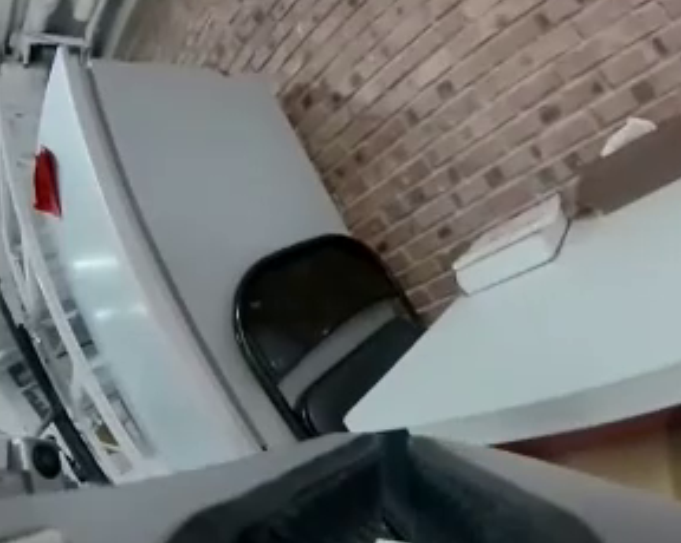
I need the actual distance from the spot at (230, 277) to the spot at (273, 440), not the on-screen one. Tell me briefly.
Approximately 29.9 cm.

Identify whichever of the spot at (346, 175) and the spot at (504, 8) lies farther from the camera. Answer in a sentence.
My answer is the spot at (346, 175).

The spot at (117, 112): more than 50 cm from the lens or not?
yes

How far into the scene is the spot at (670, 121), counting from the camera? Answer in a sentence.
That's 41.9 cm.

